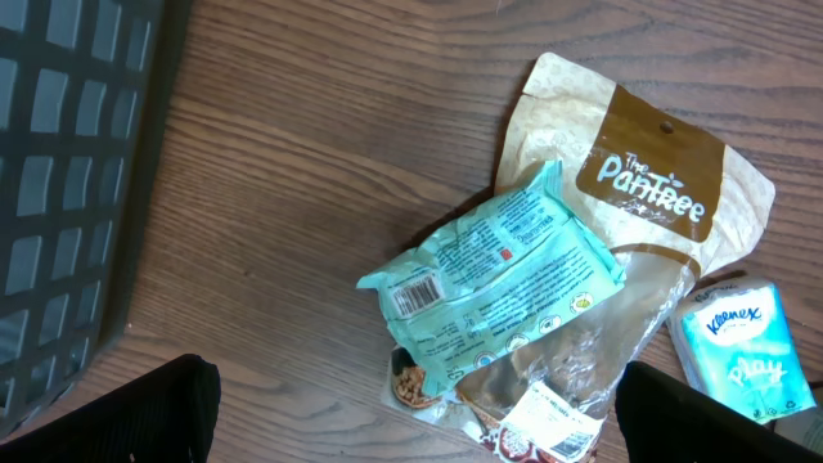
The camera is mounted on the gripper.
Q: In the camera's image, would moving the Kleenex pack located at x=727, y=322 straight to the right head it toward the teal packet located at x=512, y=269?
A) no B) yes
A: A
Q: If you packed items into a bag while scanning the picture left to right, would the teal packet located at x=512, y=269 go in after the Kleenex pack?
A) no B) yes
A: A
